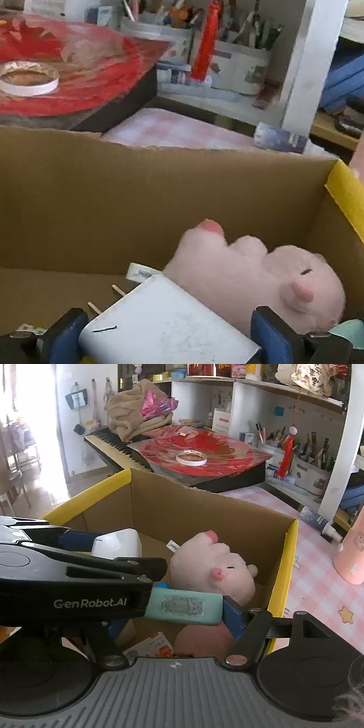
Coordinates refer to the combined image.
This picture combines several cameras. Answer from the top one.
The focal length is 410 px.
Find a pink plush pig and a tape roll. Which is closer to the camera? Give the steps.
Pink plush pig: at (268, 277), depth ≈ 21.8 cm
Tape roll: at (27, 77), depth ≈ 45.5 cm
Depths: 21.8 < 45.5
Closer: pink plush pig
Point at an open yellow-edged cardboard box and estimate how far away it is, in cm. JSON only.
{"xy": [116, 189], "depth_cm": 25.5}
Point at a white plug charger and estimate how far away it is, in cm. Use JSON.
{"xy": [171, 349], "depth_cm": 12.6}
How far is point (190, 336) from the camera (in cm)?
12.9
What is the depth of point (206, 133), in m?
0.549
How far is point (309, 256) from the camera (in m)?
0.222
